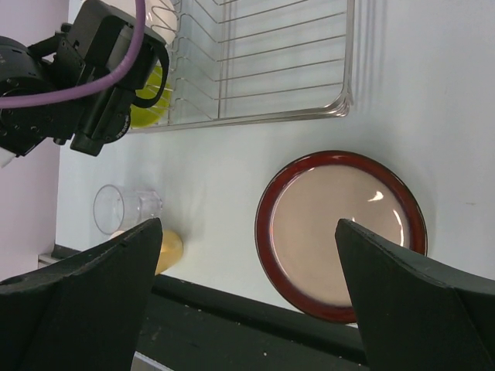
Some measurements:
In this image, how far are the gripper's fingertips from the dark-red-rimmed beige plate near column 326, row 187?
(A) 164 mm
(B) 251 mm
(B)
